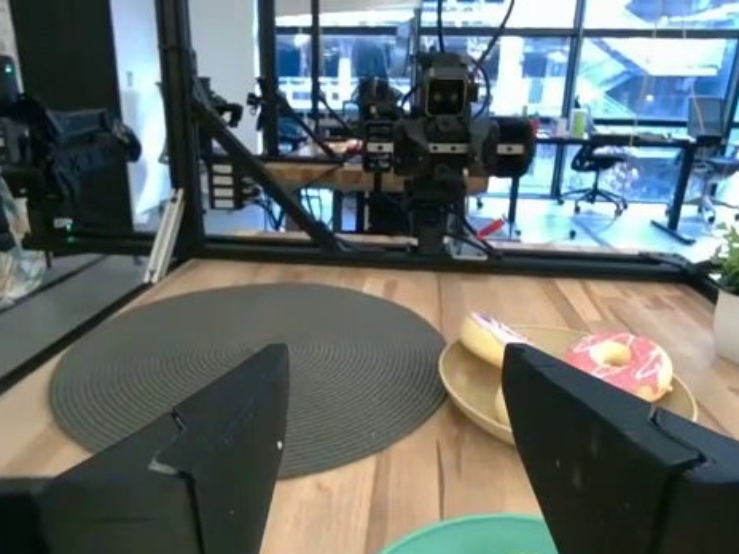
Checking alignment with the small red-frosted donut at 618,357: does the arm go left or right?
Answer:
From what I can see, right.
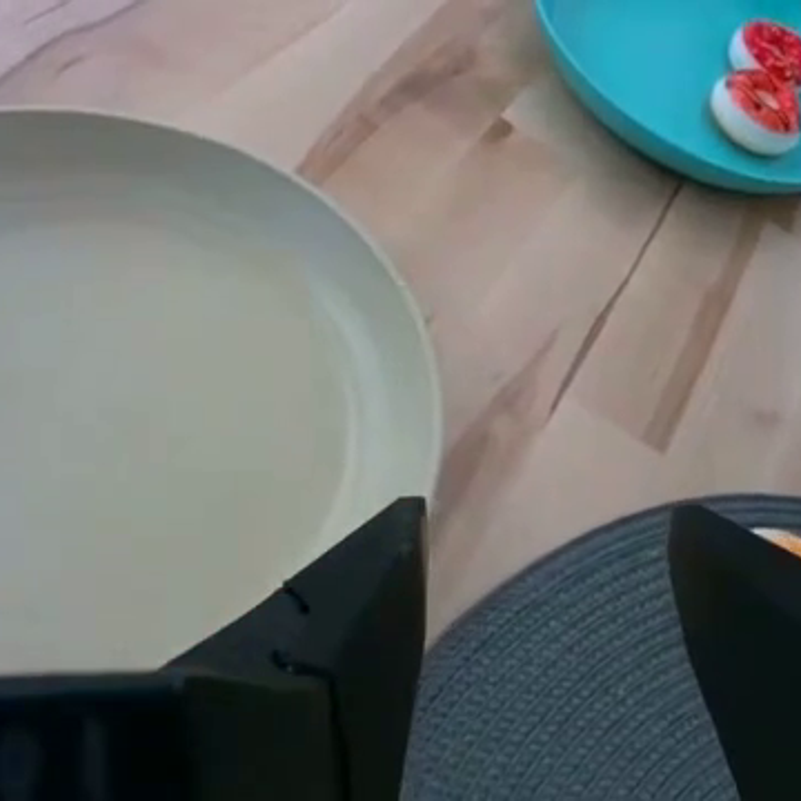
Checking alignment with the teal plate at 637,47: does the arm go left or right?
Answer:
From what I can see, right.
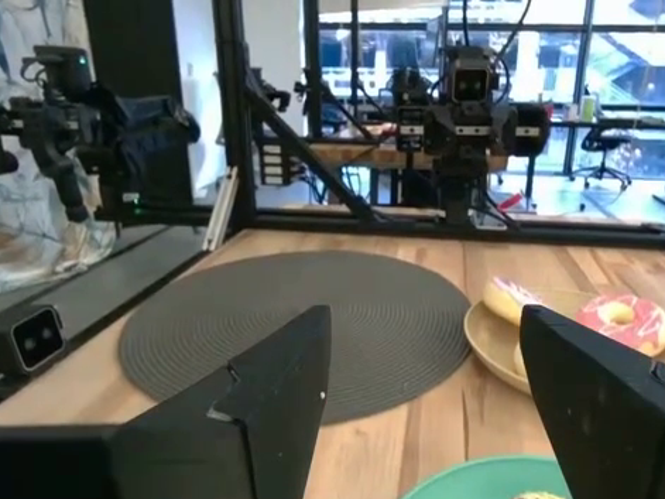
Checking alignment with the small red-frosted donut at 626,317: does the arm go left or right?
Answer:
From what I can see, right.
